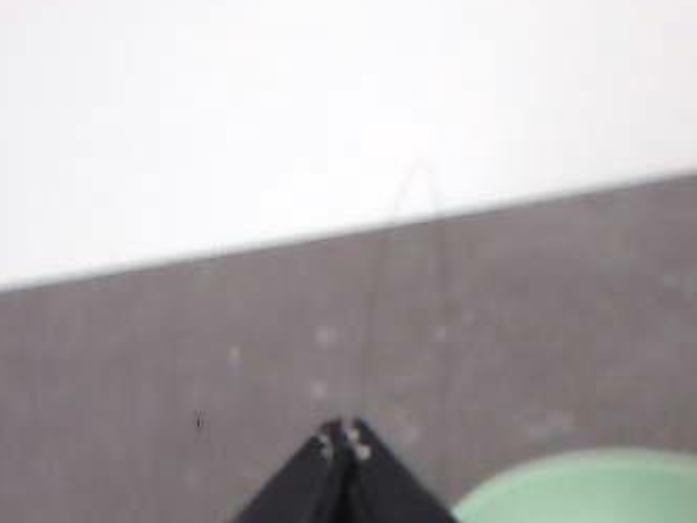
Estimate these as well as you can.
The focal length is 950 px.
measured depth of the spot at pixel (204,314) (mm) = 729
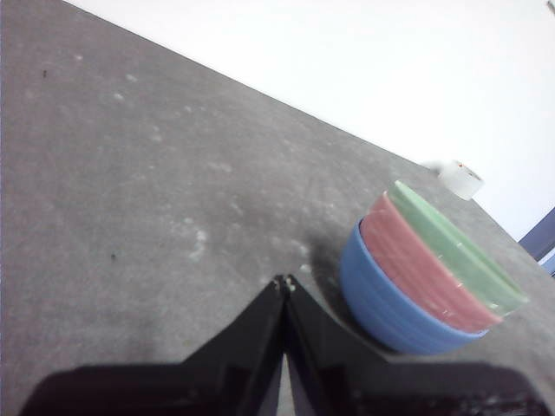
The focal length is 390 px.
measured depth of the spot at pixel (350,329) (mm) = 362
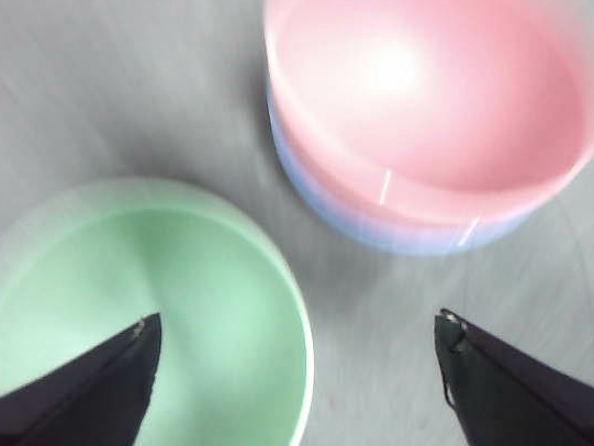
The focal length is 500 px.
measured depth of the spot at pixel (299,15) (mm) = 257
